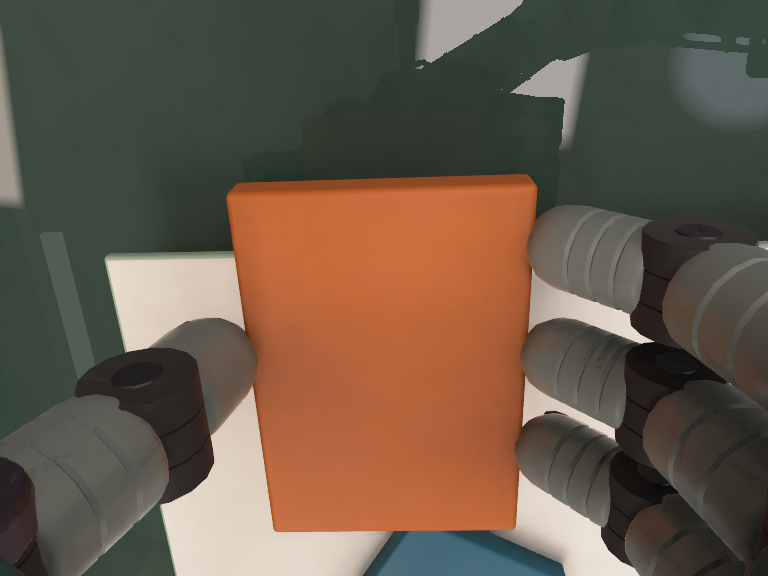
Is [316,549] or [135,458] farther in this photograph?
[316,549]

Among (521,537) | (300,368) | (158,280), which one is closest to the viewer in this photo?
(300,368)

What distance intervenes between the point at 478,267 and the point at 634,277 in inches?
1.83

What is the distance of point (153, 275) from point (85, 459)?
0.482ft

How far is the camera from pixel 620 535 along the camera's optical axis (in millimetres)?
182

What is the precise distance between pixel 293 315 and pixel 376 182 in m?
0.049

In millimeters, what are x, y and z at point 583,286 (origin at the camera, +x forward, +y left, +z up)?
(168, -54, 0)

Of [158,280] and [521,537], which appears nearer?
[158,280]

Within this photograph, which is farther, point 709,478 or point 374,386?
point 374,386

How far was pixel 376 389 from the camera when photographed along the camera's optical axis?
20.5 centimetres

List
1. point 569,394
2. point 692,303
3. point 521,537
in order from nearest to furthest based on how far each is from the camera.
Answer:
point 692,303, point 569,394, point 521,537

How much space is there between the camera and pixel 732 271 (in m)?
0.132

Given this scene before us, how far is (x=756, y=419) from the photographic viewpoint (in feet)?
0.465

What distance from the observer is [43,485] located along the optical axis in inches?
5.11

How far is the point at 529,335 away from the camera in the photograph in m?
0.195

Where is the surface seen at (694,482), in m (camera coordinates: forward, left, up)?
(0.142, -0.071, -0.044)

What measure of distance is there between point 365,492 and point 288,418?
4.0cm

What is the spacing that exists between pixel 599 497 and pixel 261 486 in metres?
0.189

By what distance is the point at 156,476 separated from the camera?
15.1cm

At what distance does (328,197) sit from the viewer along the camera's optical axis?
0.587 ft

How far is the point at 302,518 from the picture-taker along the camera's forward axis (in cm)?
22.8

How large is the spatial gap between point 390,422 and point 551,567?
0.572 ft

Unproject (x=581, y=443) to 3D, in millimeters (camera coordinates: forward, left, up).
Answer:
(196, -62, -49)
